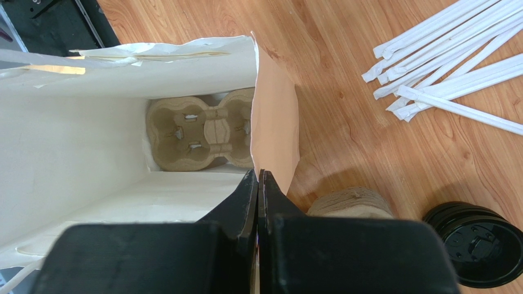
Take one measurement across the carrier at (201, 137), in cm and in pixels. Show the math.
Real span: about 10.3 cm
Endpoints: (199, 98), (203, 168)
Apparent span = sqrt((203 - 199)^2 + (168 - 98)^2) = 70 px
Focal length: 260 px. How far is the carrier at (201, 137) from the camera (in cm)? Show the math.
Distance from the camera = focal length * real span / apparent span = 260 * 10.3 / 70 = 38.3 cm
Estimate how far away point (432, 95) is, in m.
0.335
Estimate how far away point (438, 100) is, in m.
0.333
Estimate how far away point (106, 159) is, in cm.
32.7
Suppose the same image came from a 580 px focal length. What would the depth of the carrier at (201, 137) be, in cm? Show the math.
Distance from the camera = focal length * real span / apparent span = 580 * 10.3 / 70 = 85.3 cm
